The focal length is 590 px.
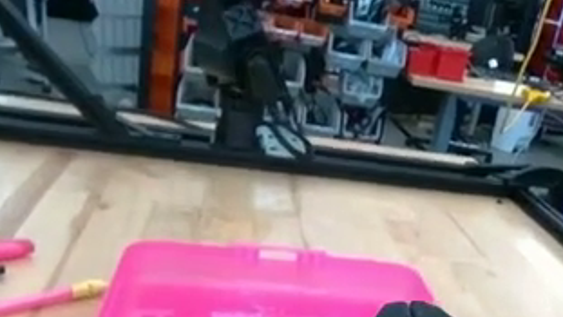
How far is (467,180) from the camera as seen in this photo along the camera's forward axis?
72.9 centimetres

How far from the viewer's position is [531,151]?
12.296ft

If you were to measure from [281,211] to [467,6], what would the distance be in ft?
11.01

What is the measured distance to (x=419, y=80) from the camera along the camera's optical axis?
2.17 meters

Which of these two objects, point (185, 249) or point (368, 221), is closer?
point (185, 249)

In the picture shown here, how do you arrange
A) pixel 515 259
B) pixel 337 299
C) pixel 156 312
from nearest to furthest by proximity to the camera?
pixel 156 312, pixel 337 299, pixel 515 259

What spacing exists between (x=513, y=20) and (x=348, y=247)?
143.15 inches

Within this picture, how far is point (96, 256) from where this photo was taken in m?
0.46

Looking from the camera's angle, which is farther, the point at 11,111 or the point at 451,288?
the point at 11,111

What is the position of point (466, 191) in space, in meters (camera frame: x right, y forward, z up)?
(0.235, 0.727, -0.041)

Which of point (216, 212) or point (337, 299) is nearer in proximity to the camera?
point (337, 299)

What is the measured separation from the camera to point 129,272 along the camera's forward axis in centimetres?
40.4

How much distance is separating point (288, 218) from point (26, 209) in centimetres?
22.8

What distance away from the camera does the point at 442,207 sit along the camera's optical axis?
0.67m

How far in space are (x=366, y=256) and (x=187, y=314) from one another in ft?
0.62

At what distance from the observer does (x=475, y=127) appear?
371.0 cm

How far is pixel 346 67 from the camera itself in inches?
83.34

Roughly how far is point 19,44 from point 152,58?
179.5 cm

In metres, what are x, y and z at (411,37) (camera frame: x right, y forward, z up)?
(0.516, 2.324, 0.472)

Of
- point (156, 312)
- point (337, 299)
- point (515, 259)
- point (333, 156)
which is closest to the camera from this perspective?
point (156, 312)

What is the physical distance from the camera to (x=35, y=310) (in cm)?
38.2

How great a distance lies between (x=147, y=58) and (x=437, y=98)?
123.5 cm

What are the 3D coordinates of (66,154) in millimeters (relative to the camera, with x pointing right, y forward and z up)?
(-224, 655, 2)
